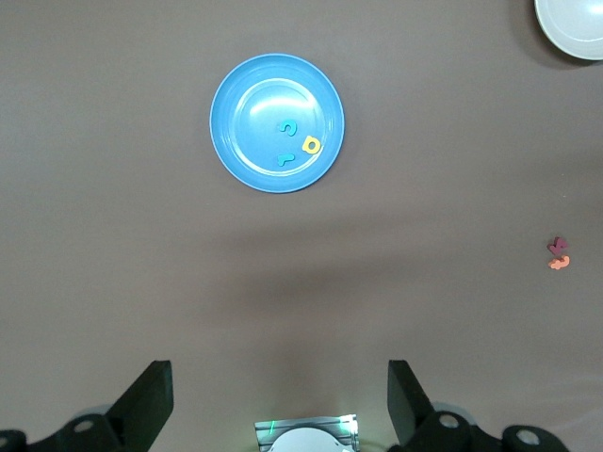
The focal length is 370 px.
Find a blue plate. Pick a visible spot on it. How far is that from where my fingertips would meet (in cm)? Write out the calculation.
Where the fingertips would meet: at (281, 368), depth ≈ 16.4 cm
Blue plate: at (242, 123), depth ≈ 55.1 cm
Ahead = object depth - fingertip depth = 55.1 - 16.4 = 38.7 cm
Right of the fingertips ≈ -8.3 cm
Down from the fingertips ≈ -22.3 cm
Distance = √(ahead² + right² + down²) = √(38.7² + (-8.3)² + (-22.3)²) = 45.4 cm
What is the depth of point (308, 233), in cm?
59.9
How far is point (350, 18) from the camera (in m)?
0.520
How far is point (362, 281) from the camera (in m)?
0.618
